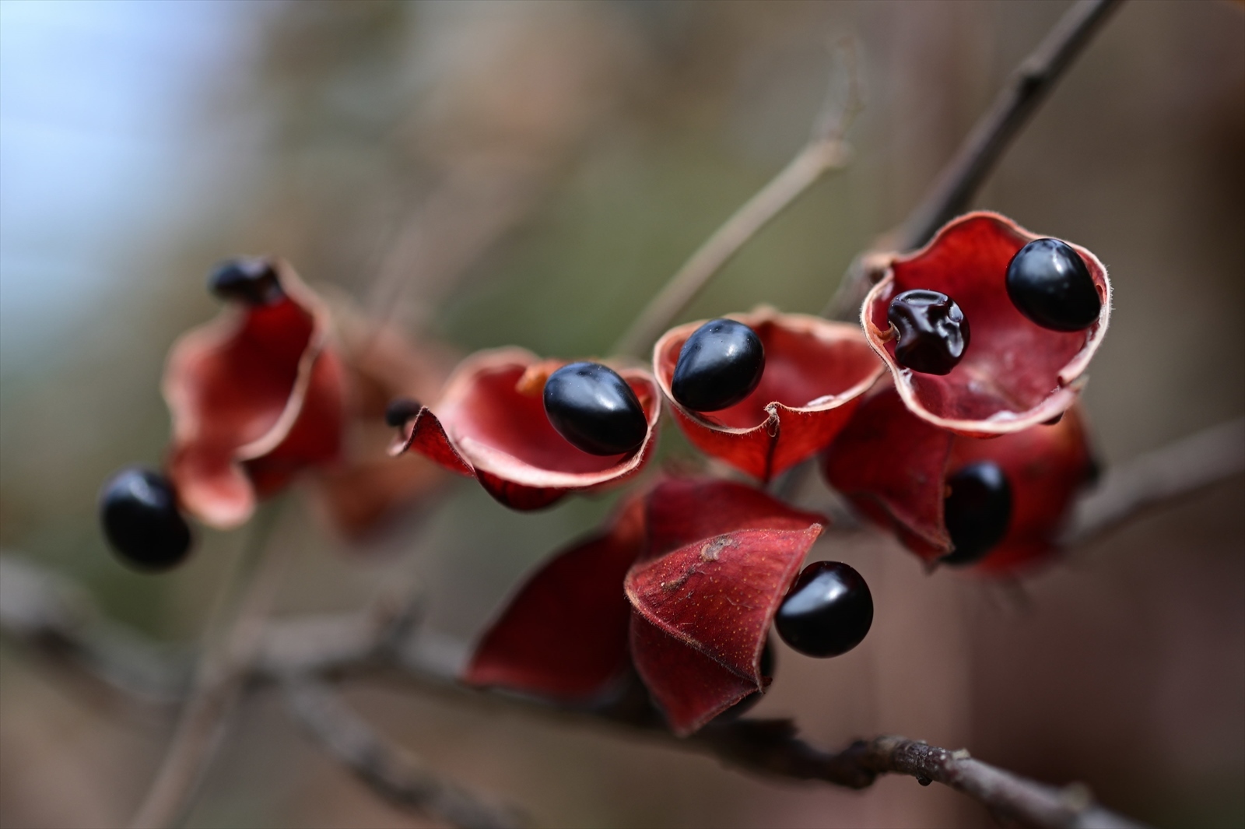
how wide would u say the bare twig @ 751,217 is 0.2 cm
From the camera's point of view, which is nearer: the black glossy seed @ 976,511 or the bare twig @ 751,217? The black glossy seed
Actual length of the open seed pod @ 665,604, please. 2.0 cm
what is distance of the open seed pod @ 665,604 to the camera 7.5 cm
